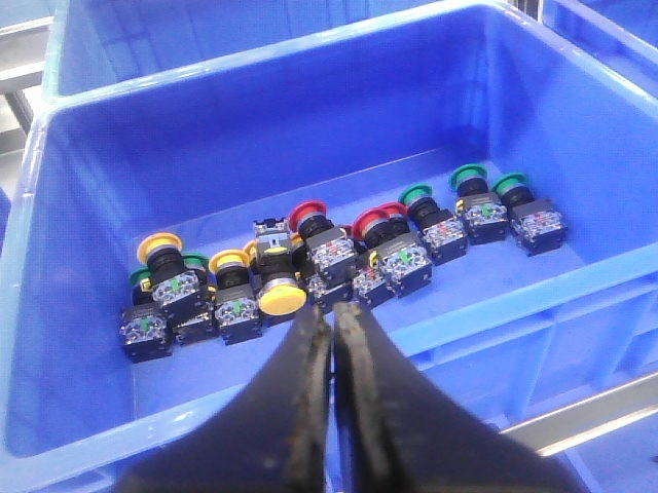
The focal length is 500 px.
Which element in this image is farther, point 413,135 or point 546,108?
point 413,135

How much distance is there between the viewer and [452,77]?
51.9 cm

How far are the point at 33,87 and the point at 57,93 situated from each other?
2.141 feet

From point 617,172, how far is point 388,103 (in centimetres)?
22.4

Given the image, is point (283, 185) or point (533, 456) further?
point (283, 185)

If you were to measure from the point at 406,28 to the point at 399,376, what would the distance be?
43.8 centimetres

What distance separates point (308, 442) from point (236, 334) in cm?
35.9

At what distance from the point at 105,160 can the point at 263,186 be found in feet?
0.51

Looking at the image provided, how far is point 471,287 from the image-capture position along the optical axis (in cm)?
44.3

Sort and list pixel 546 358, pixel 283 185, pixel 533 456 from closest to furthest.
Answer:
pixel 533 456 → pixel 546 358 → pixel 283 185

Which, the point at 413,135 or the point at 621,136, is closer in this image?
the point at 621,136

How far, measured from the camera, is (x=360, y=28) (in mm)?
462

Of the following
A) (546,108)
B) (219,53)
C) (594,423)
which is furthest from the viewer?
(219,53)

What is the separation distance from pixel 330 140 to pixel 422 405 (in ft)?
1.52

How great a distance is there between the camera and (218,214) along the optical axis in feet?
1.77

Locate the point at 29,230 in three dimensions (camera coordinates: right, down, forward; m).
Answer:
(-0.190, 0.004, 0.321)

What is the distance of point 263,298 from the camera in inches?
15.70

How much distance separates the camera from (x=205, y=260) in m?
0.47

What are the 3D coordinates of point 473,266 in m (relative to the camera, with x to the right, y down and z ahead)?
(0.130, 0.039, 0.458)

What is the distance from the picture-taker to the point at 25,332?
0.28m

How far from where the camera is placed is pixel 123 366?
1.324 feet

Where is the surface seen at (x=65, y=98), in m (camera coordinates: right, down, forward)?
(-0.227, -0.108, 0.436)

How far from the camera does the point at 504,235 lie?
469mm
